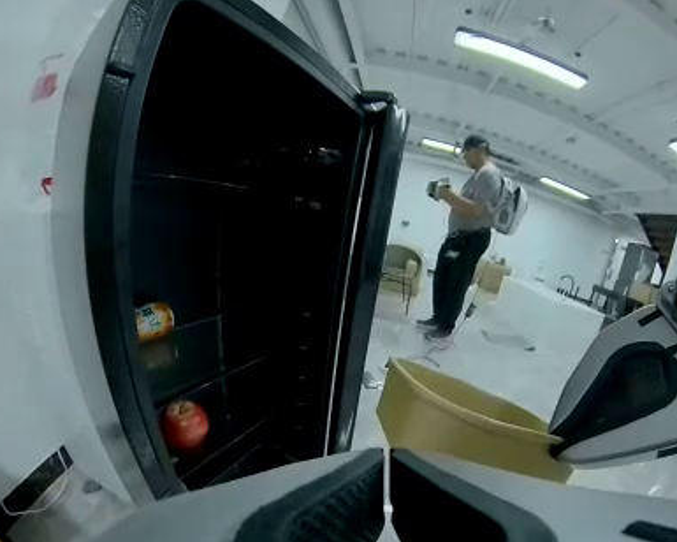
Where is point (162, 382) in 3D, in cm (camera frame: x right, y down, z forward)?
(-38.6, 22.0, 49.7)

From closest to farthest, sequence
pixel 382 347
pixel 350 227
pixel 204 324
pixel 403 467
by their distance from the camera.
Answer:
pixel 403 467 < pixel 350 227 < pixel 204 324 < pixel 382 347

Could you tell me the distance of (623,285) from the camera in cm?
369.6

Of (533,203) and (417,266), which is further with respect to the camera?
(533,203)

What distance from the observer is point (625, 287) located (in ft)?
11.944

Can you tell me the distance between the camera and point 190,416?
37.1 cm

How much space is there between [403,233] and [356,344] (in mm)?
4964

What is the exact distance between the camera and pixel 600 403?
0.097 meters

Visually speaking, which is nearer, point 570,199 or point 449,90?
point 449,90

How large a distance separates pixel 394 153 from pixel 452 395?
37.0 centimetres

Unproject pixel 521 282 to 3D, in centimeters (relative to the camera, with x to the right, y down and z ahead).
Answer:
(243.0, 7.3, 305.1)

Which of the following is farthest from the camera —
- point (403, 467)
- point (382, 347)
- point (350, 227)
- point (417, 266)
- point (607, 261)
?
point (607, 261)

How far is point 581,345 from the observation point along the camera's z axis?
2.182 meters

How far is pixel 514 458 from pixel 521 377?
89.21 inches

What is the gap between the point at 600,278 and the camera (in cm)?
431.5

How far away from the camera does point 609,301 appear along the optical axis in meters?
3.688

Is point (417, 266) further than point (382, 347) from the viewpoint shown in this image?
Yes

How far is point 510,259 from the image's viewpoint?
4861mm

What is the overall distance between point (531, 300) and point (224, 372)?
3.281 meters

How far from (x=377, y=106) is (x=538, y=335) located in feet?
9.978

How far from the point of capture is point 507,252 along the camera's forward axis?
192.43 inches

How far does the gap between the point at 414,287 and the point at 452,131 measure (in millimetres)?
3271

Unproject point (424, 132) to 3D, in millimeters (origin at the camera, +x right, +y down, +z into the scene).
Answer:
(1559, -2716, 4801)
